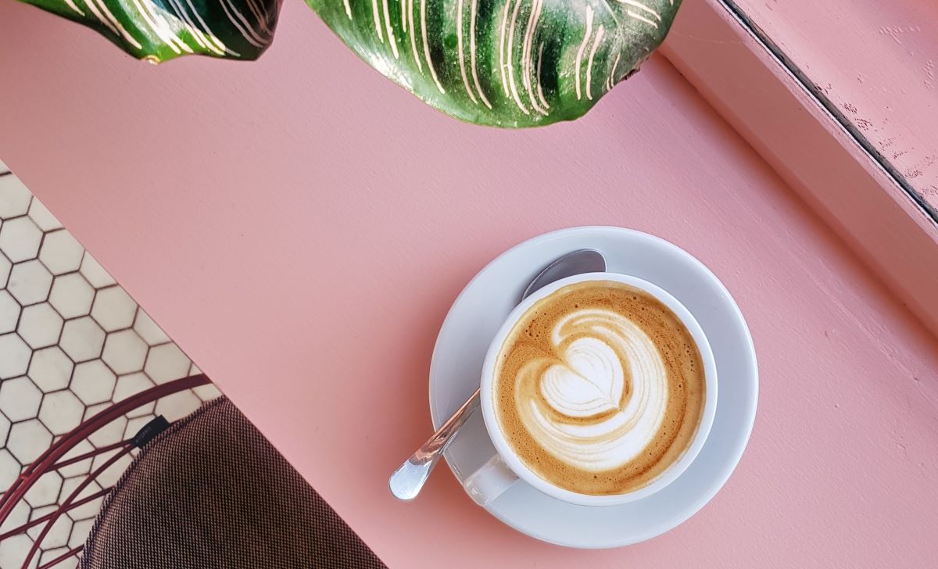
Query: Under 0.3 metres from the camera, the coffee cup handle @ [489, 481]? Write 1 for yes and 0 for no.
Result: 0
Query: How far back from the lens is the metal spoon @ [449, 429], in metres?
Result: Approximately 0.51 metres.
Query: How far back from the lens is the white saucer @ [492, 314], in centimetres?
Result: 52 centimetres, roughly.
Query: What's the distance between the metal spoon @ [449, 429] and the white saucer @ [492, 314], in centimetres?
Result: Estimated: 6 centimetres.
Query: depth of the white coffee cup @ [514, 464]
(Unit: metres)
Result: Depth: 0.48 metres.
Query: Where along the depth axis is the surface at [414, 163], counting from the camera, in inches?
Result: Depth: 22 inches.
